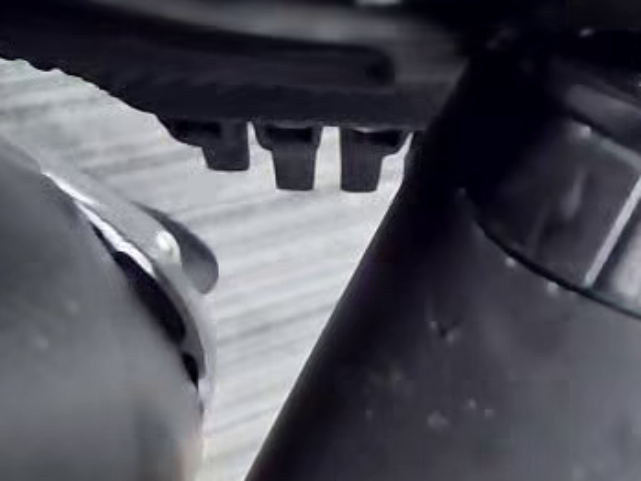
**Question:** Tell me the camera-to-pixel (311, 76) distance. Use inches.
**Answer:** 2.5 inches

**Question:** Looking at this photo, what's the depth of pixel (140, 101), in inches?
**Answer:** 3.0 inches

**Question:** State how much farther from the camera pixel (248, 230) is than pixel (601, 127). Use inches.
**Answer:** 20.9 inches

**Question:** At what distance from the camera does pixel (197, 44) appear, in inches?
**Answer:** 2.3 inches

